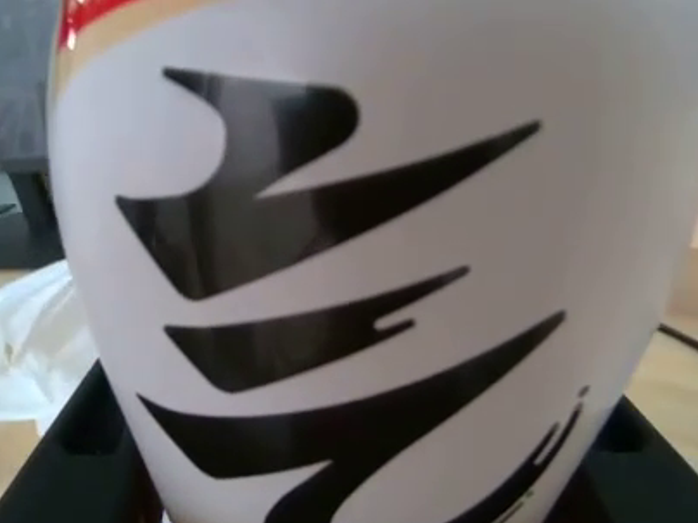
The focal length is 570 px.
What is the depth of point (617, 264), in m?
0.06
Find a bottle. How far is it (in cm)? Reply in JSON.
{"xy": [380, 290], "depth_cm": 5.3}
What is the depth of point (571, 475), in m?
0.07
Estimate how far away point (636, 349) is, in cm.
6.3
